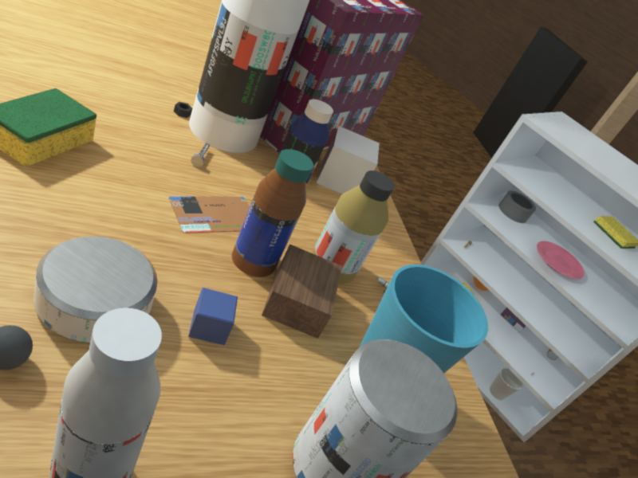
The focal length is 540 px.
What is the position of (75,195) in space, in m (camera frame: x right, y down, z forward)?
(-0.227, -0.040, 0.506)

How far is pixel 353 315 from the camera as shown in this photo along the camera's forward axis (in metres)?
0.528

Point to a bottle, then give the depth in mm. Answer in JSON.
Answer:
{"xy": [273, 215], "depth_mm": 470}

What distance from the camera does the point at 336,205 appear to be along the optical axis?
52.4 cm

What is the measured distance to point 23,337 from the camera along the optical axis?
0.354 m

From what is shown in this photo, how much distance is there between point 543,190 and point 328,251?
119.1 cm

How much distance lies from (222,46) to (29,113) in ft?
0.674

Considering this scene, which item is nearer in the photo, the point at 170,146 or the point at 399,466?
the point at 399,466

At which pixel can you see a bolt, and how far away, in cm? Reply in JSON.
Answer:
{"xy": [199, 157], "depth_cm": 60.3}

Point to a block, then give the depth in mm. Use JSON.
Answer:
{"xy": [303, 291], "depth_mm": 477}

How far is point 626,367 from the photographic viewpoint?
2.162 metres

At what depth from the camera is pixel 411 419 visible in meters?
0.315

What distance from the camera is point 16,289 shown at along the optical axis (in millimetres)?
409

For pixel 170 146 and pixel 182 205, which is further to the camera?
pixel 170 146

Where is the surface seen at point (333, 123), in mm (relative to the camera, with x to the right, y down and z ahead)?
(20, -154, 726)

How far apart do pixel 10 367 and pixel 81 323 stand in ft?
0.164

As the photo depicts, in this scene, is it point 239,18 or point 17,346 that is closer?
point 17,346

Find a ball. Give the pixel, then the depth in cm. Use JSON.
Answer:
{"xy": [14, 346], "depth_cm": 34.7}

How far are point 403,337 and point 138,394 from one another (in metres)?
0.201

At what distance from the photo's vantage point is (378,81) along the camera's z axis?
0.740m

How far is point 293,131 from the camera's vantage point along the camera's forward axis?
24.82 inches
